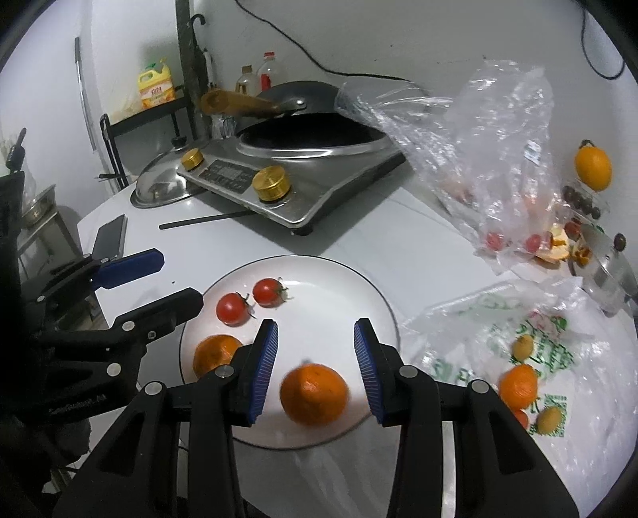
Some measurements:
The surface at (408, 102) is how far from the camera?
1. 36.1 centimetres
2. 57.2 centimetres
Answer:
1
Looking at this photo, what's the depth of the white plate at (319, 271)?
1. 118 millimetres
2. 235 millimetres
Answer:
2
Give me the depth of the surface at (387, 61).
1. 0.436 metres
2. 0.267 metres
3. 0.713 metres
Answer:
1
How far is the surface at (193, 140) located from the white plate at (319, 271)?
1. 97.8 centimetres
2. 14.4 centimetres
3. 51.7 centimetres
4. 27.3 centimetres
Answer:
1
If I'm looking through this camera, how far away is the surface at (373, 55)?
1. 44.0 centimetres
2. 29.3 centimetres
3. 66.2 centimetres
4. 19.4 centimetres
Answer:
1
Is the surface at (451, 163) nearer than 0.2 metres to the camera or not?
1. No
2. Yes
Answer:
1
